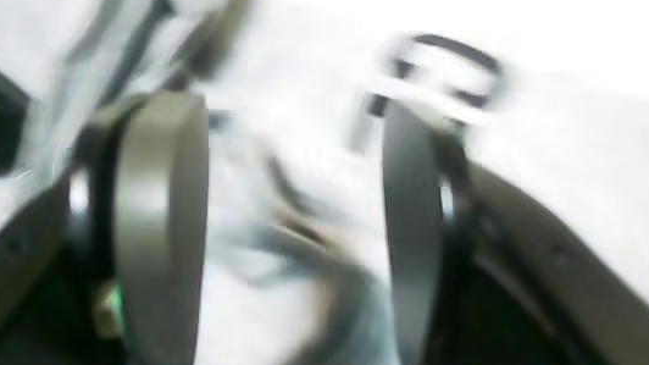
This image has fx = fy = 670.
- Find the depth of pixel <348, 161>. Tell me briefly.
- Pixel <348, 161> sits about 0.219 metres away.
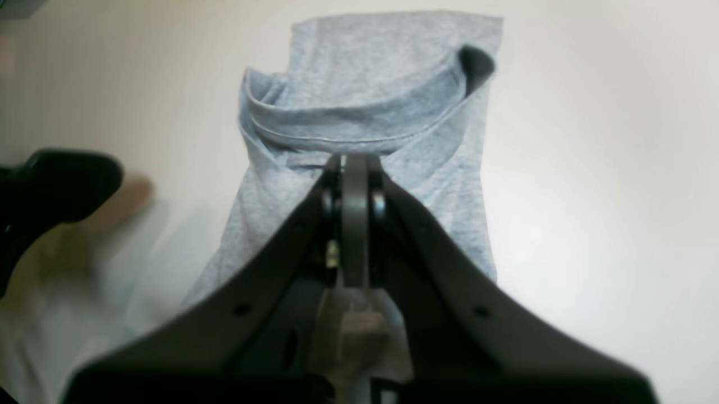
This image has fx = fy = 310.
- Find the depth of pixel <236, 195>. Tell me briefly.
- Pixel <236, 195> sits about 0.236 metres away.
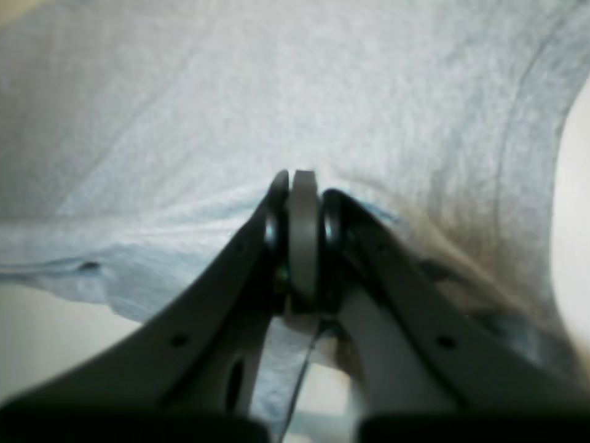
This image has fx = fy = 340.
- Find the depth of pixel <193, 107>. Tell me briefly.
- Pixel <193, 107> sits about 0.258 metres away.
